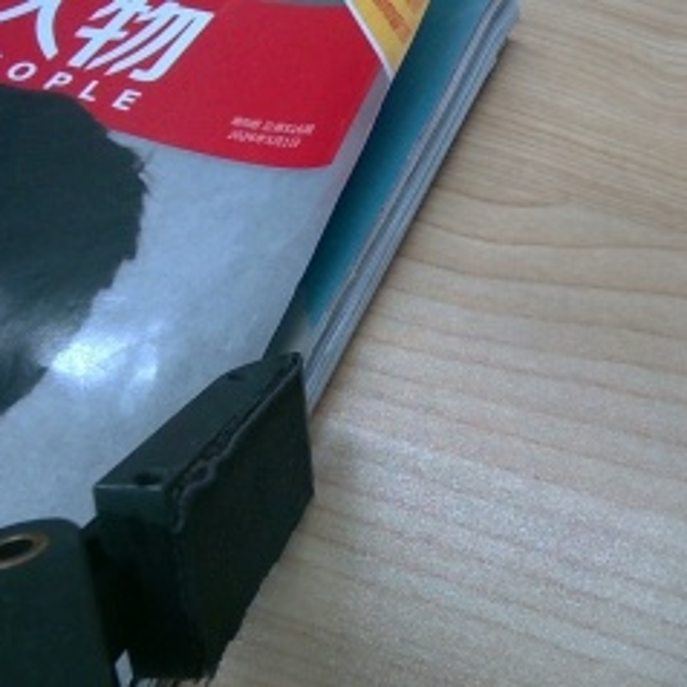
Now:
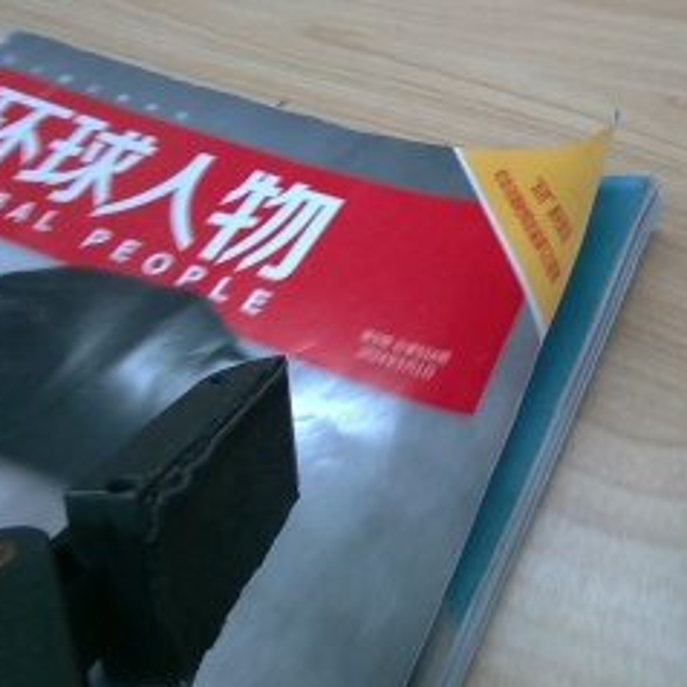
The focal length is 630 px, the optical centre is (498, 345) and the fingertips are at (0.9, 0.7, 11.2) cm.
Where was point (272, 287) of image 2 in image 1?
[143, 87]
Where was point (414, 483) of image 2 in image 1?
[277, 227]
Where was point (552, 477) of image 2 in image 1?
[413, 235]
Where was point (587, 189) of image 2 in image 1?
out of view
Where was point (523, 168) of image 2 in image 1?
out of view
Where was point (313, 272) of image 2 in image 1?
[183, 74]
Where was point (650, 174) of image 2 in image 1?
out of view
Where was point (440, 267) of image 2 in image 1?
[308, 66]
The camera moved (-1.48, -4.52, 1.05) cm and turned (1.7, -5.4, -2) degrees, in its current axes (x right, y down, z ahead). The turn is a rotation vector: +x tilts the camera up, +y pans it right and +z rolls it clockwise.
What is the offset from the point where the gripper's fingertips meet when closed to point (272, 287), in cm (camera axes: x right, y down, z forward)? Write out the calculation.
Match in image 1: (143, 87)
Lens distortion: small
Without the rotation = (143, 87) rotated by (-1.7, 5.4, 2) degrees = (229, 109)
Shift in y = 109 - 287 = -178 px
Pixels from centre = 109 - 345 = -236 px
Depth = (focal length * move down - pixels from centre * move ahead) / shift = (630 * (-4.52) - (-236) * 1.05) / (-178) = (-2847.6 - (-247.8)) / (-178) = -2599.8 / (-178) = 14.6 cm
Right of the camera = (x - centre x) * depth / focal length = (272 - 498) * 14.6 / 630 = -5.2 cm
Down from the camera = (y - centre y) * depth / focal length = (287 - 345) * 14.6 / 630 = -1.3 cm
From the fingertips = (right, down, depth) - fingertips = (-5.2, -1.3, 14.6) - (0.9, 0.7, 11.2) = (-6.1, -2.0, 3.4) cm
Is that point where the fingertips would close? no
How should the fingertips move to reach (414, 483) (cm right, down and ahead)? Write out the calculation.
Match in image 1: (277, 227)
Lens distortion: small
Without the rotation = (277, 227) rotated by (-1.7, 5.4, 2) degrees = (346, 243)
Shift in y = 243 - 483 = -240 px
Pixels from centre = 243 - 345 = -102 px
Depth = (focal length * move down - pixels from centre * move ahead) / shift = (630 * (-4.52) - (-102) * 1.05) / (-240) = (-2847.6 - (-107.1)) / (-240) = -2740.5 / (-240) = 11.4 cm
Right of the camera = (x - centre x) * depth / focal length = (414 - 498) * 11.4 / 630 = -1.5 cm
Down from the camera = (y - centre y) * depth / focal length = (483 - 345) * 11.4 / 630 = 2.5 cm
From the fingertips = (right, down, depth) - fingertips = (-1.5, 2.5, 11.4) - (0.9, 0.7, 11.2) = (-2.4, 1.8, 0.2) cm
Is that point where the fingertips would close? no
